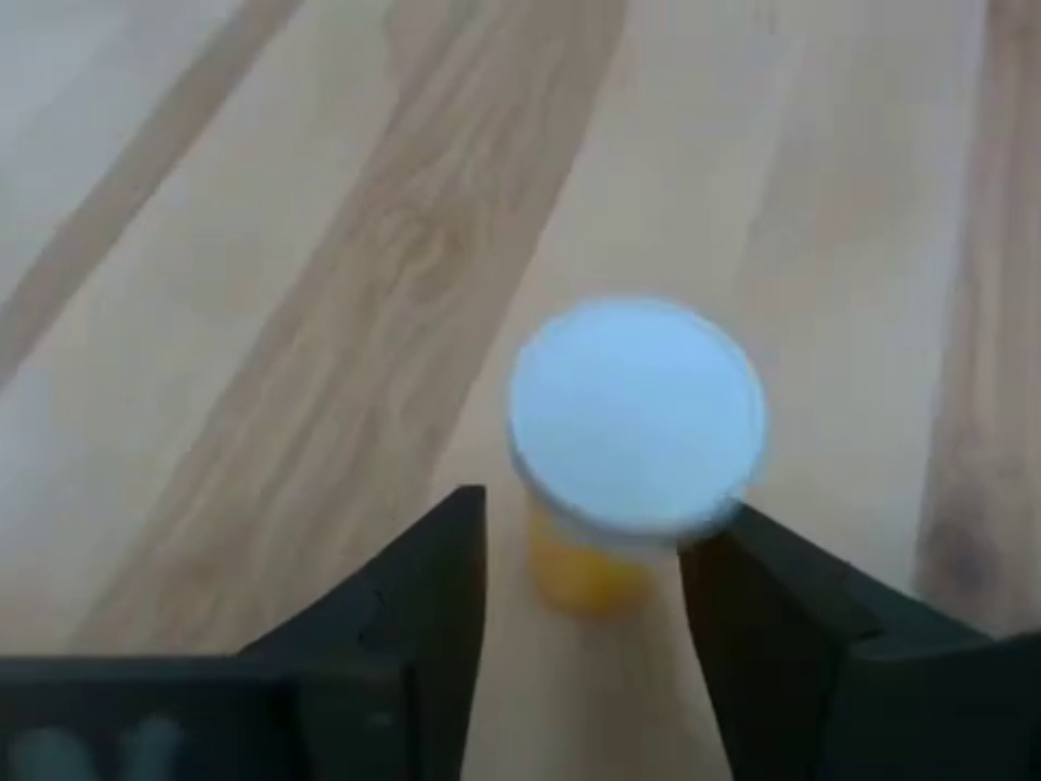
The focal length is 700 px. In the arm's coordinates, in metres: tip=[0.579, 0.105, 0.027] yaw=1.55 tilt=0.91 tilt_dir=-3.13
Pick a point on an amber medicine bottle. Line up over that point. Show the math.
Amber medicine bottle: at (634, 424)
Going straight down, the gripper lands at: (579, 516)
Gap right in the image ≈ 0.004 m
Gap up in the image ≈ -0.004 m
Image right, in the arm's axes = (cos(yaw), sin(yaw)) = (cos(1.55), sin(1.55)) = (0.021, 1.000)
Image up, in the arm's axes = (-sin(yaw), cos(yaw)) = (-1.000, 0.021)
Move = gap right × image right + gap up × image up = 0.004 × (0.021, 1.000) + (-0.004) × (-1.000, 0.021) = (0.004, 0.004) m
Goal = tip + move = (0.579, 0.105) + (0.004, 0.004) = (0.583, 0.109) m
Distance to move = √(0.004² + 0.004²) = 0.006 m
Lined up already (within 0.02 m)? 0.006 < 0.02, so yes
